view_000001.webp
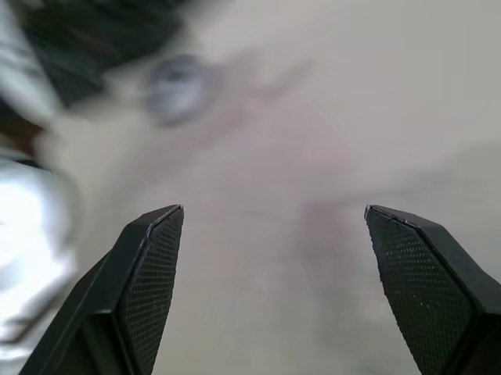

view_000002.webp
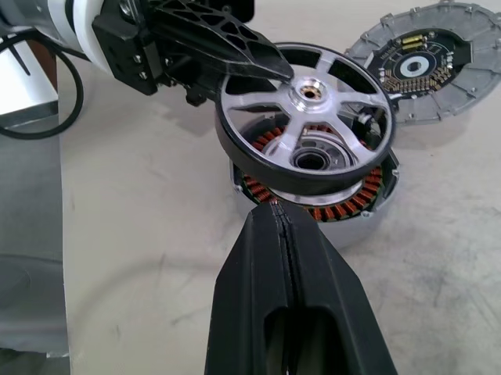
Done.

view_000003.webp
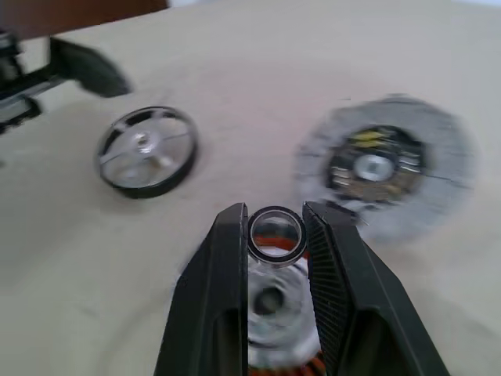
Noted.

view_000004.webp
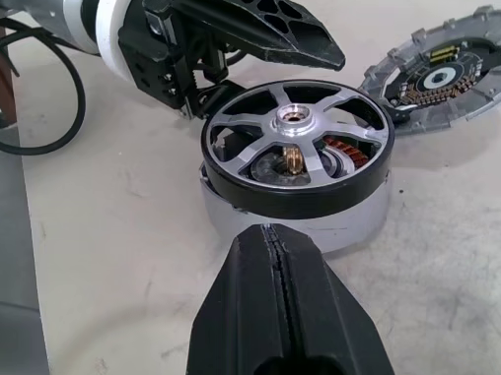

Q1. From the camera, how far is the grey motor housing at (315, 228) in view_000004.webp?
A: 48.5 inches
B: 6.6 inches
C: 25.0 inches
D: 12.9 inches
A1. B

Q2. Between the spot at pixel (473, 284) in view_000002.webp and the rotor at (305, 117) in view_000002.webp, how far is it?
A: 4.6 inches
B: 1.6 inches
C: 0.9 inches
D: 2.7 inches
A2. A

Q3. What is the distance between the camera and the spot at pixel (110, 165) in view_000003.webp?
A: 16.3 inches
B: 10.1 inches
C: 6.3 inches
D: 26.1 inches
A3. B

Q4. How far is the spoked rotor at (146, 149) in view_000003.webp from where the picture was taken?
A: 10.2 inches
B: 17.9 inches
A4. A

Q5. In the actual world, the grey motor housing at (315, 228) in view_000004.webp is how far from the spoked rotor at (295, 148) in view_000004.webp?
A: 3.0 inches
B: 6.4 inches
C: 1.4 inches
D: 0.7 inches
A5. C

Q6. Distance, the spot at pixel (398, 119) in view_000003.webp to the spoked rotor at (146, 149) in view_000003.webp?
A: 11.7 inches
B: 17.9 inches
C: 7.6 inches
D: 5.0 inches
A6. C

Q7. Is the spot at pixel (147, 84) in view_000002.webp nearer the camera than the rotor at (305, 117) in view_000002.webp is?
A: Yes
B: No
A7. B

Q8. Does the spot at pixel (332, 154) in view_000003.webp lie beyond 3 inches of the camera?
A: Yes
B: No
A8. A

